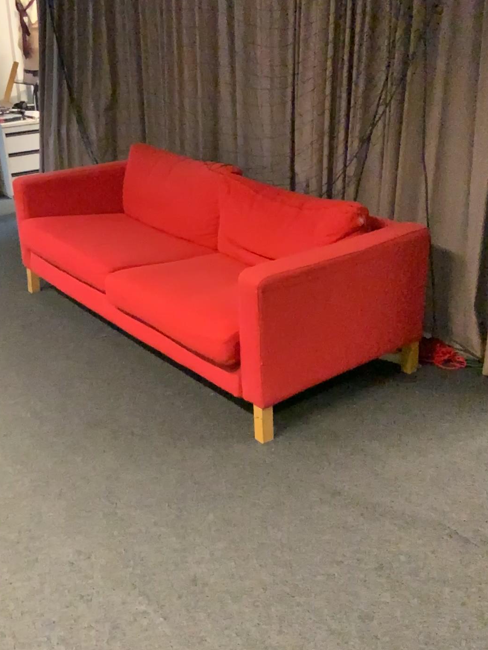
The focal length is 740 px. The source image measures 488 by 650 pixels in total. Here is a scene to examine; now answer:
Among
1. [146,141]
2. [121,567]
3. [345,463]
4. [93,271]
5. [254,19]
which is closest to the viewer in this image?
[121,567]

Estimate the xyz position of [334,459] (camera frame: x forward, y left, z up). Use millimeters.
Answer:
(2599, -311, -461)

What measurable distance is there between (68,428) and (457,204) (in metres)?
1.79

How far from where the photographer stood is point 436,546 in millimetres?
2186

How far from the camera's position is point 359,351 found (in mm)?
2862

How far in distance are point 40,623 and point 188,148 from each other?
3041 mm

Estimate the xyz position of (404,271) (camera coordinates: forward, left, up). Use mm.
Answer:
(2923, -631, 213)

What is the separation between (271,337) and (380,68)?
133cm

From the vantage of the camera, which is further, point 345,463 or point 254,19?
point 254,19

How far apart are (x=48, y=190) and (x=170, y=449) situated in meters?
1.91

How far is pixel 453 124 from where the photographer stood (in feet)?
9.73

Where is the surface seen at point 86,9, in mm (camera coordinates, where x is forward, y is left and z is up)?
(4709, 1027, 2057)

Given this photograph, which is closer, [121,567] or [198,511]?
[121,567]

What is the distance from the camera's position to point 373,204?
10.8 ft

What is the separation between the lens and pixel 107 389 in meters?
3.07

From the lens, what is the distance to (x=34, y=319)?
3.75m

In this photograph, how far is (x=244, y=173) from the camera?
13.4ft

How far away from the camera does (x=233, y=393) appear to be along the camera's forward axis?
107 inches

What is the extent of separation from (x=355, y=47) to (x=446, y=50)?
1.39ft

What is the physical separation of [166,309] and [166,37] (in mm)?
2154

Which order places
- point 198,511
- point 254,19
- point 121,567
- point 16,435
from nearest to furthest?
point 121,567, point 198,511, point 16,435, point 254,19

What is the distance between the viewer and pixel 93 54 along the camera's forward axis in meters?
4.75

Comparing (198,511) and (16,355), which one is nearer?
(198,511)
